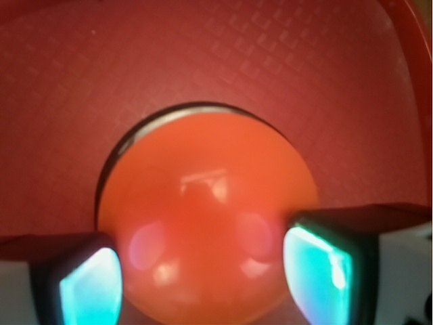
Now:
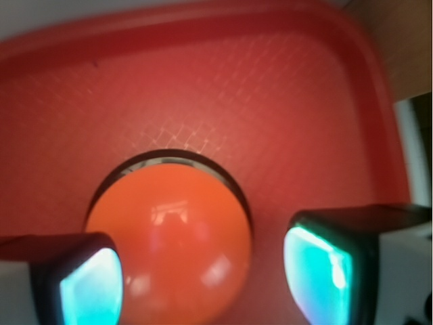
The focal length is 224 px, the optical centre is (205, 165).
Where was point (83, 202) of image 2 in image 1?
[91, 173]
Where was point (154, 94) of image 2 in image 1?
[176, 35]
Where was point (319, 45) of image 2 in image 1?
out of view
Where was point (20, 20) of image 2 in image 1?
out of view
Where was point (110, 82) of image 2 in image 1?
[119, 21]
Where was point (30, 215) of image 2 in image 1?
[24, 192]
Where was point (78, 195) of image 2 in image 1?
[84, 164]
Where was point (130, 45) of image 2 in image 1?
out of view
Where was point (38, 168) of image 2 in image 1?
[30, 132]
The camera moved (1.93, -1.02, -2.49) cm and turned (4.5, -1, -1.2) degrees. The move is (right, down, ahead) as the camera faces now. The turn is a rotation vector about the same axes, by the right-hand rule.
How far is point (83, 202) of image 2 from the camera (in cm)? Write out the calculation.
Match in image 1: (91, 173)
Lens distortion: small
Without the rotation = (91, 173) rotated by (-4.5, 1, 1.2) degrees = (95, 188)
Disparity in y = 188 - 202 = -14 px
Pixels from centre = 188 - 165 = 23 px
Depth = (focal length × move down - pixels from centre × move ahead) / disparity = (224 × (-1.02) - 23 × (-2.49)) / (-14) = (-228.48 - (-57.27)) / (-14) = -171.21 / (-14) = 12.2 cm
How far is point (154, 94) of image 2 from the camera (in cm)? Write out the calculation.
Match in image 1: (176, 35)
Lens distortion: small
Without the rotation = (176, 35) rotated by (-4.5, 1, 1.2) degrees = (183, 57)
Disparity in y = 57 - 94 = -37 px
Pixels from centre = 57 - 165 = -108 px
Depth = (focal length × move down - pixels from centre × move ahead) / disparity = (224 × (-1.02) - (-108) × (-2.49)) / (-37) = (-228.48 - 268.92) / (-37) = -497.4 / (-37) = 13.4 cm
